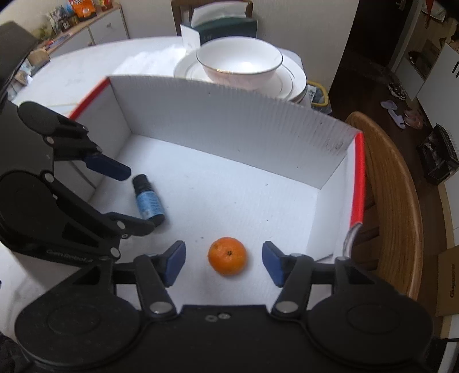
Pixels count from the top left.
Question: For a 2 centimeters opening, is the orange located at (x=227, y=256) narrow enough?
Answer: Nope.

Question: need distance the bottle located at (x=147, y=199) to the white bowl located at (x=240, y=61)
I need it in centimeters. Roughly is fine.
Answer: 23 centimeters.

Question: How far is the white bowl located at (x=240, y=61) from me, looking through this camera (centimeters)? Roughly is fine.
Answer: 27 centimeters.

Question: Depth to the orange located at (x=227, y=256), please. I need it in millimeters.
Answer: 188 millimeters.

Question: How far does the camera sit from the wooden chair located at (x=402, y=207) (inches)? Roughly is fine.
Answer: 9 inches.

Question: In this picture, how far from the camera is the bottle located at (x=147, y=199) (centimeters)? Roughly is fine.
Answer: 22 centimeters.

